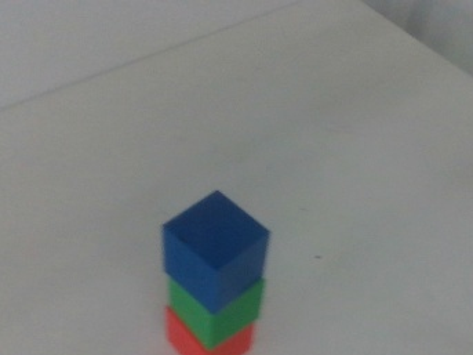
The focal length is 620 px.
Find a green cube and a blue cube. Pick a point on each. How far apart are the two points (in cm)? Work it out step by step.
Green cube: at (213, 326), depth ≈ 43.7 cm
Blue cube: at (215, 241), depth ≈ 40.0 cm
Offset across the image ≈ 6.0 cm
Depth offset = 43.7 - 40.0 = 3.7 cm
Total distance = sqrt(offset across the image^2 + depth offset^2) = sqrt(6.0^2 + 3.7^2) = 7.0 cm
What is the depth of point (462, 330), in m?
0.55
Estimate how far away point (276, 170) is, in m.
0.66
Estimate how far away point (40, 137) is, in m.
0.66
